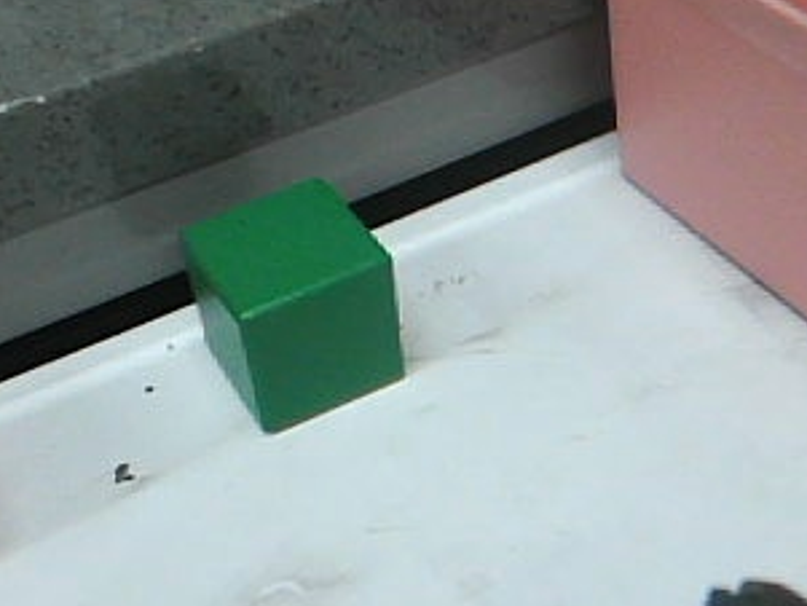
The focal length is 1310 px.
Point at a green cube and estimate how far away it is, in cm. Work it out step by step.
Position in the image: (290, 277)
Opposite edges: (258, 199), (340, 403)
Size in the image = √((340 − 258)² + (403 − 199)²) = 220 px
Actual size ≈ 6.6 cm
Distance = focal length × actual size ÷ size in the image = 1310 × 6.6 ÷ 220 = 39.3 cm
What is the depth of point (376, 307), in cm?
38.0
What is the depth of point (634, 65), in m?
0.419
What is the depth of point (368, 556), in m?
0.358
